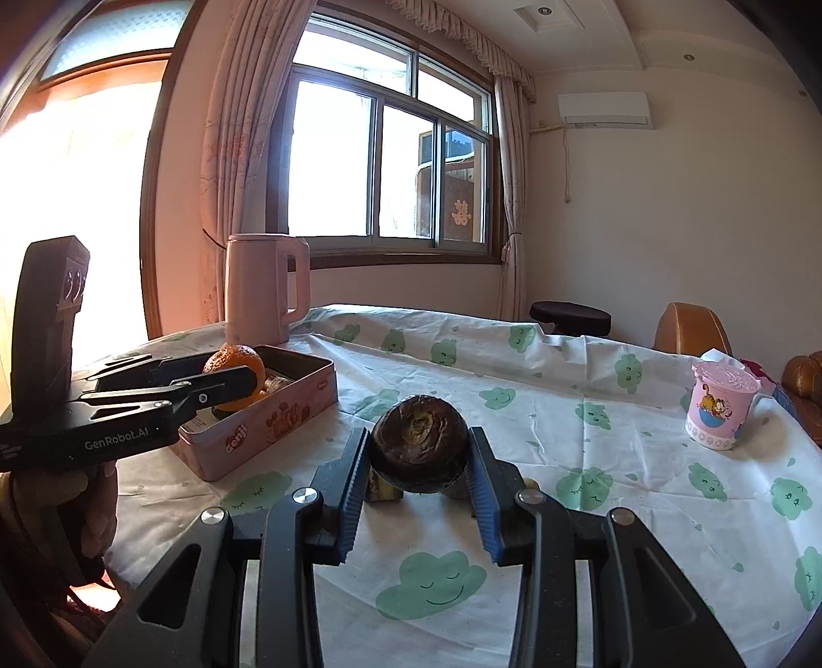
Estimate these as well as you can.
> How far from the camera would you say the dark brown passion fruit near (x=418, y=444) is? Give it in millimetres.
Approx. 105 millimetres.
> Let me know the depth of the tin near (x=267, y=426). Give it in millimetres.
Approx. 271 millimetres.
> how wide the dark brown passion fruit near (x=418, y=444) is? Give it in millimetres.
Approx. 35 millimetres.
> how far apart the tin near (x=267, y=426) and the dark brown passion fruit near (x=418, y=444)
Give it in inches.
Approx. 8.7 inches.
